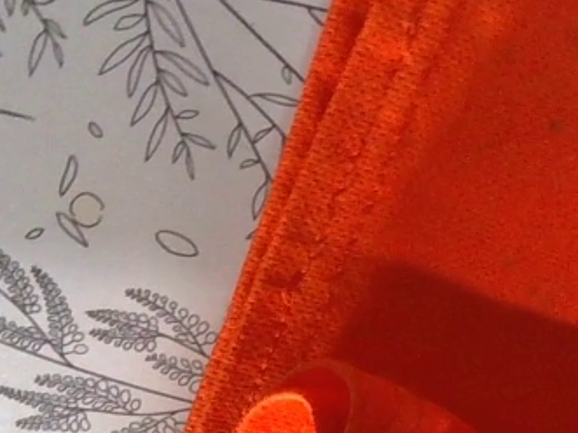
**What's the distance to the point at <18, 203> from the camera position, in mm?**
around 119 mm

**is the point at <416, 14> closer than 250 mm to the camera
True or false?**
true

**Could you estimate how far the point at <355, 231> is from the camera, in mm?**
around 126 mm

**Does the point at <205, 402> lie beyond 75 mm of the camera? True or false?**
true

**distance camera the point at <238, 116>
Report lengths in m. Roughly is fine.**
around 0.12 m

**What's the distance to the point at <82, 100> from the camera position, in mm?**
around 117 mm

